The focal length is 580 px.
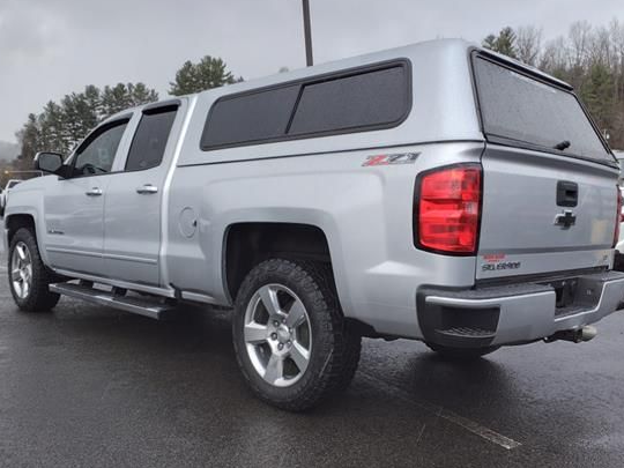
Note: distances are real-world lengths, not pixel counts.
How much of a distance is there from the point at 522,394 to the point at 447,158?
1.89 meters

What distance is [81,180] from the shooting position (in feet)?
17.6

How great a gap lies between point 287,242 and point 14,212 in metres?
4.13

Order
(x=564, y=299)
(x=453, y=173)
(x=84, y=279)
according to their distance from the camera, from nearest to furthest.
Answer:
1. (x=453, y=173)
2. (x=564, y=299)
3. (x=84, y=279)

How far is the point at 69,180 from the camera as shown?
18.2ft

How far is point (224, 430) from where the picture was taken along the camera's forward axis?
10.4 ft

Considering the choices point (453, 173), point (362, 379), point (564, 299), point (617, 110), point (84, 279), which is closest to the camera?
point (453, 173)

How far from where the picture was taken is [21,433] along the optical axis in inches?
124

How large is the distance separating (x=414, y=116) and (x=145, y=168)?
2.45 m

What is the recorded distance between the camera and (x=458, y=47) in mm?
3008

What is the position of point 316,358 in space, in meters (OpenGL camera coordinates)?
(0.02, -0.68, -3.19)

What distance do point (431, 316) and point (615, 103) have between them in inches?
3003

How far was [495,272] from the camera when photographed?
2.90 meters

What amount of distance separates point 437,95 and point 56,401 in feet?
9.50

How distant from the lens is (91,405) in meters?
3.55

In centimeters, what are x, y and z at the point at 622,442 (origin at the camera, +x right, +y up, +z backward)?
(163, -109, -303)

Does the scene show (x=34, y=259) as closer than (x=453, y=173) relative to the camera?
No

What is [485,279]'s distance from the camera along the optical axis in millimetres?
2855

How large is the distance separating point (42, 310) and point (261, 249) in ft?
12.3

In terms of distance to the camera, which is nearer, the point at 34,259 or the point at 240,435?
the point at 240,435

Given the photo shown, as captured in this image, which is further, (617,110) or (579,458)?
(617,110)

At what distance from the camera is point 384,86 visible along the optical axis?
125 inches

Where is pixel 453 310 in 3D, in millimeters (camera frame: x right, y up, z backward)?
(656, -354, -2695)
